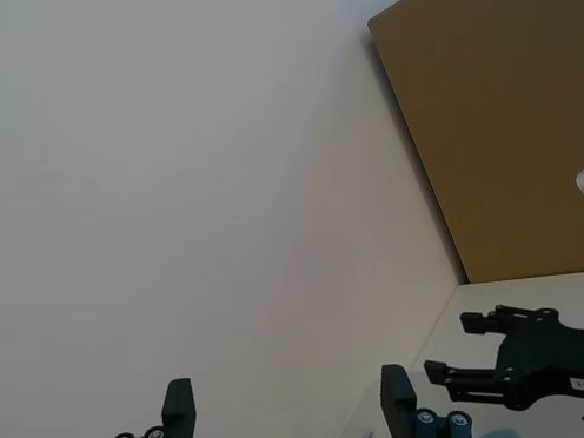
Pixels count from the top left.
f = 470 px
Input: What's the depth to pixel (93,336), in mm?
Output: 391 mm
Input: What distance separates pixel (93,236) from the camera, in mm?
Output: 411 mm
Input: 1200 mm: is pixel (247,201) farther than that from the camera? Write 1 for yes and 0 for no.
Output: 0
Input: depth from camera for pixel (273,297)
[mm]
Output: 562 mm
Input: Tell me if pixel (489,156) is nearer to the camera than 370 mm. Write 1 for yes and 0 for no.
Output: 0
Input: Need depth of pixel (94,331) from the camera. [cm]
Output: 39.3 cm
